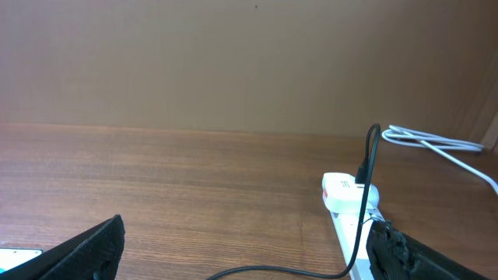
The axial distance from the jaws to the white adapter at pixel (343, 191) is 21 cm.
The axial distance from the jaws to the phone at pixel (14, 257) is 14 cm.
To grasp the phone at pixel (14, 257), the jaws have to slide left.
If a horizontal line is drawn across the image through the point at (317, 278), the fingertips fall above it.
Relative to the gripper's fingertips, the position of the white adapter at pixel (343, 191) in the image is higher.
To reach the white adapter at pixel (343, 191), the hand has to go right.
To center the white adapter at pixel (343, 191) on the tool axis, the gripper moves 13 cm right and 13 cm down.
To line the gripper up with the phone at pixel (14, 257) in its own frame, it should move 27 cm left and 18 cm down.
